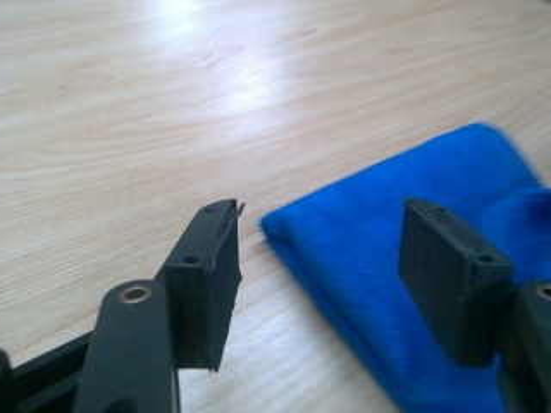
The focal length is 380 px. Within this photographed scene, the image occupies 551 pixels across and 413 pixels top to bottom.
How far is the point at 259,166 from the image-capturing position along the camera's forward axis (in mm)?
210

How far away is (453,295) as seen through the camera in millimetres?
75

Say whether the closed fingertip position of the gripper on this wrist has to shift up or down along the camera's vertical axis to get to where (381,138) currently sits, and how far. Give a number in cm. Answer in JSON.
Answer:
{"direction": "up", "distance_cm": 5.1}

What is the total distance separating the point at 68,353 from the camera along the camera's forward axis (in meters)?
0.07

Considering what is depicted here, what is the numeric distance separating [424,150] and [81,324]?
0.18 m

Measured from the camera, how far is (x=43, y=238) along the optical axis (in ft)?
0.55

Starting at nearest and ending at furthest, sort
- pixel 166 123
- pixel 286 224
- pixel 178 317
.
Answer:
pixel 178 317 → pixel 286 224 → pixel 166 123

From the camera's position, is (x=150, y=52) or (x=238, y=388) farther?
(x=150, y=52)

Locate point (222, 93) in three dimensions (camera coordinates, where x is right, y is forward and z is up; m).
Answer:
(-0.035, 0.248, 0.075)

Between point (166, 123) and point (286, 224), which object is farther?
point (166, 123)

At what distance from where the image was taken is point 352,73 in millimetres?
282

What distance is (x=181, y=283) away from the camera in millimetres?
71

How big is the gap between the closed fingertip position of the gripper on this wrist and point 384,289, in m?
0.06

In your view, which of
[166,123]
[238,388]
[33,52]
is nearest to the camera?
[238,388]

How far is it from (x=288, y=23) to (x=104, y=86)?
0.17 m

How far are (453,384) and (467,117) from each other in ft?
0.63

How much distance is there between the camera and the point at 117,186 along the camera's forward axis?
19.1 cm

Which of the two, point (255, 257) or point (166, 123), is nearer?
point (255, 257)

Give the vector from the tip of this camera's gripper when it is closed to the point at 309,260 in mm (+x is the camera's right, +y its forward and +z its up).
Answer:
(3, 48, -16)

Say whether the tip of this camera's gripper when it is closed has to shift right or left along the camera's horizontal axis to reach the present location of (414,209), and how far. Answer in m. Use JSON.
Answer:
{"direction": "right", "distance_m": 0.024}

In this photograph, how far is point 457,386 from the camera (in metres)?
0.14

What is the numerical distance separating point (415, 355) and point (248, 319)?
67 millimetres

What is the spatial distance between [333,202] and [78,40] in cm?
22.5

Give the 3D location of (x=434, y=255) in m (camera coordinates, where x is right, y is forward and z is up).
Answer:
(0.036, 0.084, -0.011)

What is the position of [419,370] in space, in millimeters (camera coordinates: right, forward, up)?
(54, 139, -62)

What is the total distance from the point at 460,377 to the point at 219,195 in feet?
0.44

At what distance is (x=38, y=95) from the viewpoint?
0.23m
